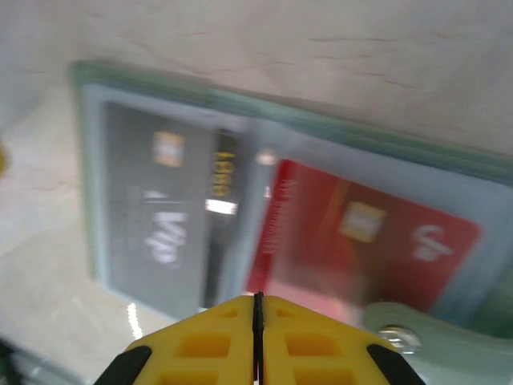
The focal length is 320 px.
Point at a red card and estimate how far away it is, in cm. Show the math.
Pixel: (348, 241)
Endpoints: (265, 224), (452, 275)
Apparent size = √((452 - 265)² + (275 - 224)²) = 194 px
Actual size ≈ 5.6 cm
Depth = focal length · actual size / apparent size = 320 · 5.6 / 194 = 9.2 cm
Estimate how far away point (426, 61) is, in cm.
7.7
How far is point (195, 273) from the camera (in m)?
0.123
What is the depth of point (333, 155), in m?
0.091
